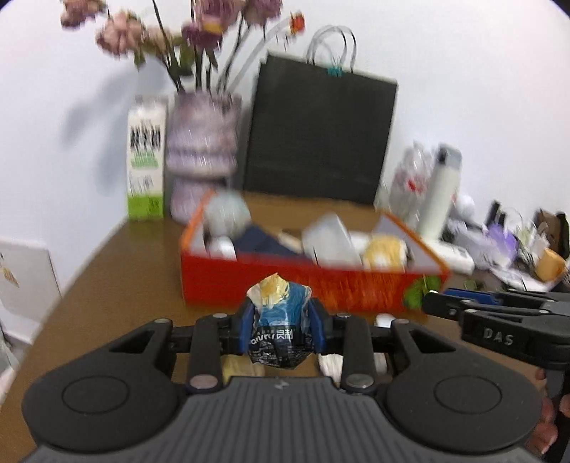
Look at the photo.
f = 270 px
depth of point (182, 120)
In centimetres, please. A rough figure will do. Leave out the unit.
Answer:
39
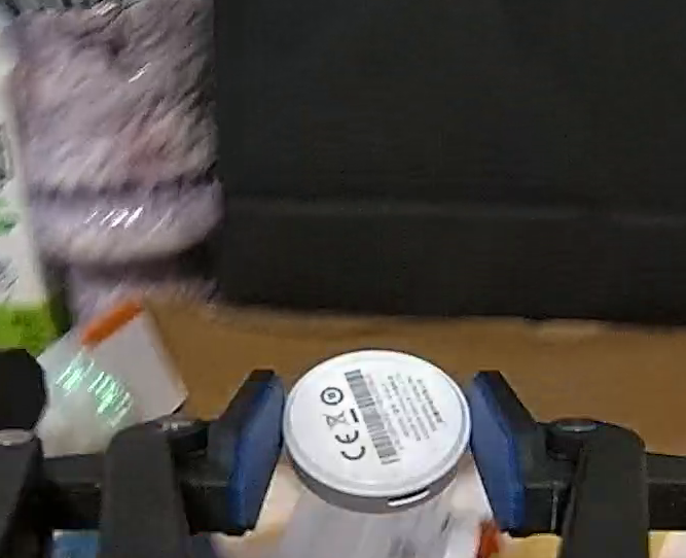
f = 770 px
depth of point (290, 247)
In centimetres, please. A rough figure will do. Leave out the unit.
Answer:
41
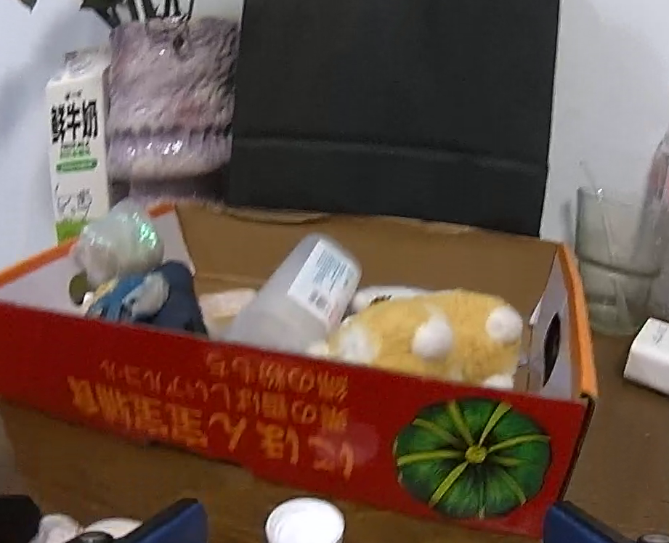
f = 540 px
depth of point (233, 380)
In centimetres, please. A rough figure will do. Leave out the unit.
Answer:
21
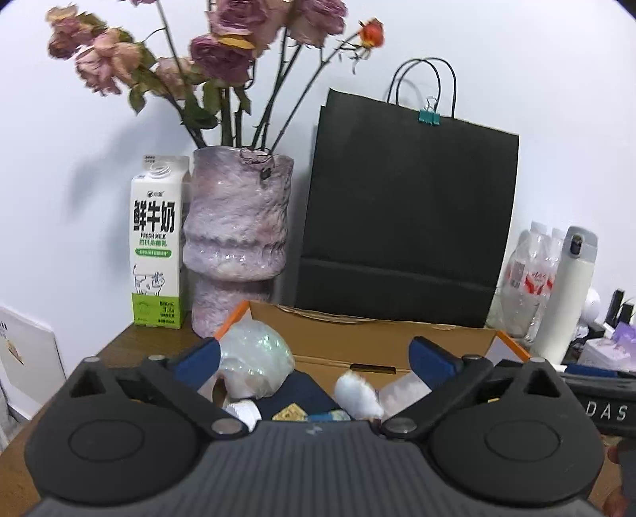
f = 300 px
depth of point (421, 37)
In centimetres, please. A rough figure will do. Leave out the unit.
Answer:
36
